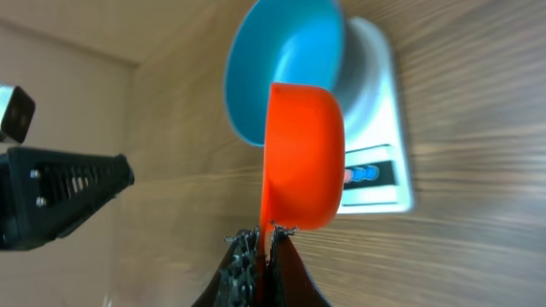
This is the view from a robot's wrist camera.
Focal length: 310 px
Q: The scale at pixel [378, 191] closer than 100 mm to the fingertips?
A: No
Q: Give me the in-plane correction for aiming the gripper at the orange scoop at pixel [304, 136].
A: Right by 11 mm, then up by 29 mm
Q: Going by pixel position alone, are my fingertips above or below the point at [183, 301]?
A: Above
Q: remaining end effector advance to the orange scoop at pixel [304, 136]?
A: Approx. 19 mm
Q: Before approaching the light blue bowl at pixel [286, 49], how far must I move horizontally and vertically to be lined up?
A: Right by 18 mm, then up by 8 mm
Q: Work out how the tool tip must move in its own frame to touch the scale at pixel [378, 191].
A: Right by 102 mm, then down by 101 mm, then forward by 174 mm
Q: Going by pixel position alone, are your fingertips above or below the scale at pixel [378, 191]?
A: Below
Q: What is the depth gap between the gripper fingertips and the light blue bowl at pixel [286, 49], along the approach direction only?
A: Approx. 313 mm
